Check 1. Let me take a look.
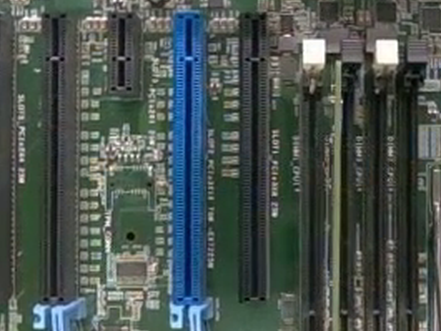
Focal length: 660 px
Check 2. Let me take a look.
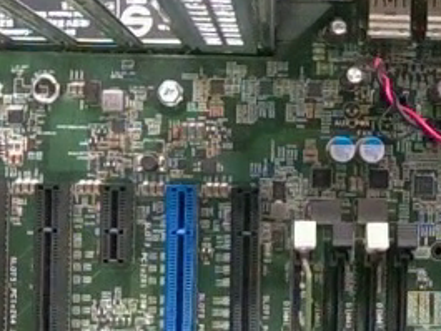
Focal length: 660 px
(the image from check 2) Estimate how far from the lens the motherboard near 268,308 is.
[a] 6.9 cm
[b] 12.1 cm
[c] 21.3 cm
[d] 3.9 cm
[c]
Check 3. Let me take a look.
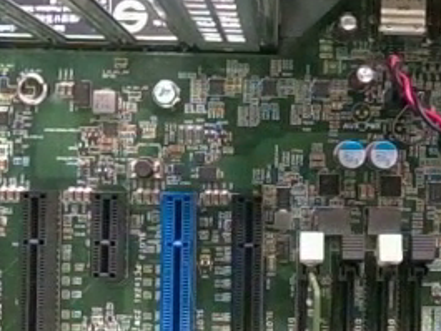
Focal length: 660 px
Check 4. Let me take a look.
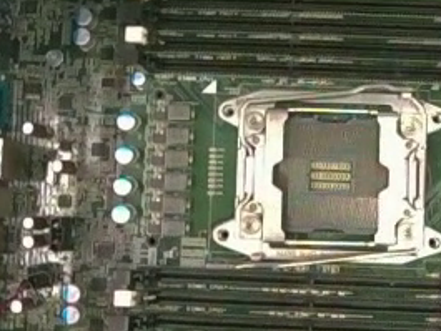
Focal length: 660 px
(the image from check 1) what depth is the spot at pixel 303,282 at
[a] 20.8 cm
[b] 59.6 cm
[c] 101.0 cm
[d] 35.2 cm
[a]
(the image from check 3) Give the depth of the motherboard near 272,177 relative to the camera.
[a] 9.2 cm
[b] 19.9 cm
[b]
